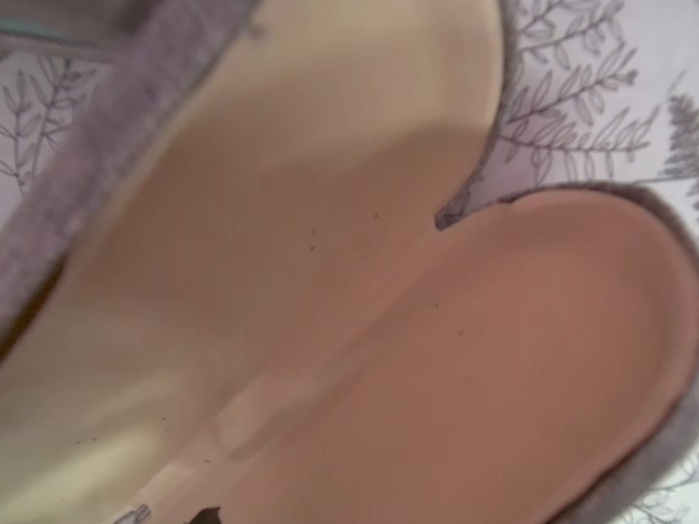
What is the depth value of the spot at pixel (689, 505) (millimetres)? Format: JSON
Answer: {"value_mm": 101}
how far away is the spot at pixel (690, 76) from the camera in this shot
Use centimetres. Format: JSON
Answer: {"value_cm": 8}
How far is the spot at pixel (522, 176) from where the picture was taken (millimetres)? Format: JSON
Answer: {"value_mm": 89}
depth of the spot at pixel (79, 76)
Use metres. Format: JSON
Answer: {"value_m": 0.10}
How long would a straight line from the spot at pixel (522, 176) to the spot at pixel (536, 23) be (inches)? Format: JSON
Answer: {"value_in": 1}
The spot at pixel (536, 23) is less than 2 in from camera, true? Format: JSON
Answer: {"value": false}
